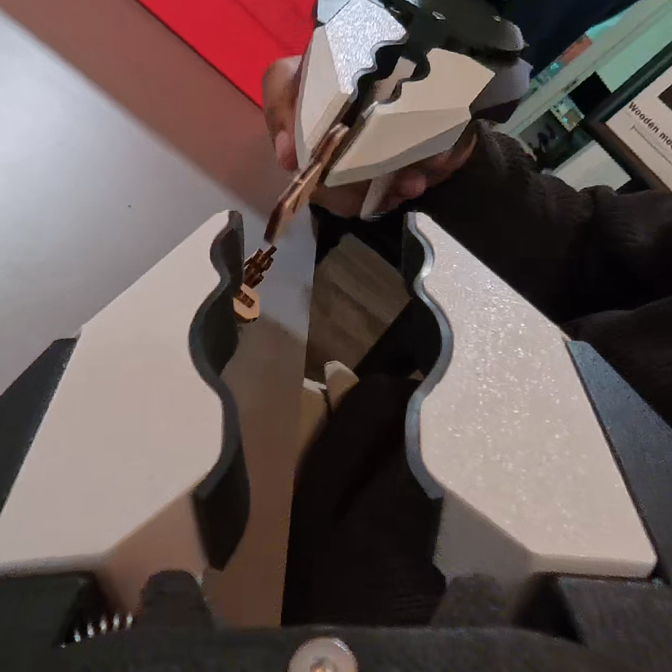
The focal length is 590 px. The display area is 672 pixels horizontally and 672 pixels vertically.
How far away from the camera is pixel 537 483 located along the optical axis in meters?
0.074

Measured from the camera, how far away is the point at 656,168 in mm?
767

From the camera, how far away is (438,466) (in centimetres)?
7.6

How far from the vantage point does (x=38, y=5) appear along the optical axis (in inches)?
12.10

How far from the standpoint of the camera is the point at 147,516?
0.228 feet

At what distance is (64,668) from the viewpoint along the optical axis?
0.054 metres

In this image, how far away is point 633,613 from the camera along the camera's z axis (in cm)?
6.2

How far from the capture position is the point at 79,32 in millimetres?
321

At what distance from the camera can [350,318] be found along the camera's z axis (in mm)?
1863
